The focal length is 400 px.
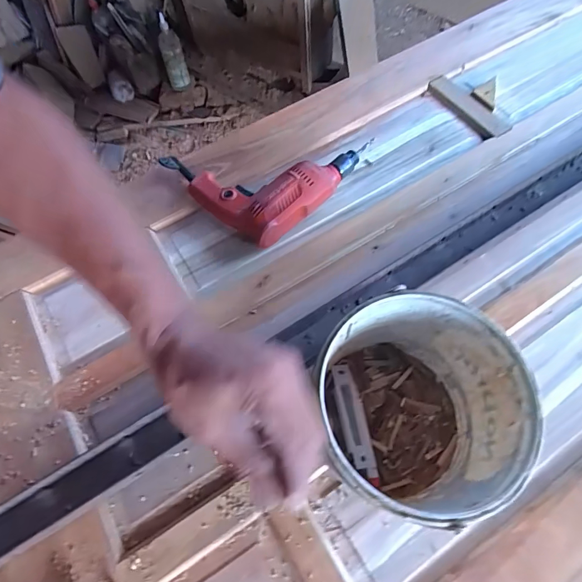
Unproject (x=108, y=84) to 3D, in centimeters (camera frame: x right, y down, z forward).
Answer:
(-88.0, -99.9, 191.1)

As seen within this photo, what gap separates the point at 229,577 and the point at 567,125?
0.879 m

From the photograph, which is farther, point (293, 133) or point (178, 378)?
point (293, 133)

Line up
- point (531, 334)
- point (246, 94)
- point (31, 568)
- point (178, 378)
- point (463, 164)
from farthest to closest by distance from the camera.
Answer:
point (246, 94)
point (463, 164)
point (531, 334)
point (31, 568)
point (178, 378)

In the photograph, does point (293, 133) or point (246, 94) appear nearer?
point (293, 133)

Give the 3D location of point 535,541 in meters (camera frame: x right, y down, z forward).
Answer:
(0.270, 0.276, 0.436)

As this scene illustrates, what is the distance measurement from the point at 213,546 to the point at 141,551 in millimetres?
80

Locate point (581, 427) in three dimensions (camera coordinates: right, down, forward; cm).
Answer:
(36.2, 17.0, 49.3)

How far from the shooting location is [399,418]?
47.9 centimetres

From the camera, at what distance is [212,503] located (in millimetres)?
462

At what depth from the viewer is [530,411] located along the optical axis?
0.329m

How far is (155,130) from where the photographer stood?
73.01 inches

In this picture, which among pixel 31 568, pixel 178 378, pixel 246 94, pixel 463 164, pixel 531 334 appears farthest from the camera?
pixel 246 94

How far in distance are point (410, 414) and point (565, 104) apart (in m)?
0.659

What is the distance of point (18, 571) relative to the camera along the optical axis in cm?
44.3

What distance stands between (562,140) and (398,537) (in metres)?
0.698

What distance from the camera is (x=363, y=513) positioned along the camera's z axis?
0.457 m

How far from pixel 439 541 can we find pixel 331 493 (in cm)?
12.9

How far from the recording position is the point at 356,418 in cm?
45.5

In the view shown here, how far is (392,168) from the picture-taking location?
68.3 cm

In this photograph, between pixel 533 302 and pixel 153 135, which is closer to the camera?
pixel 533 302

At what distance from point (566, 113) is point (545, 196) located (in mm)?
215

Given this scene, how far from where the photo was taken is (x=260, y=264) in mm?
612
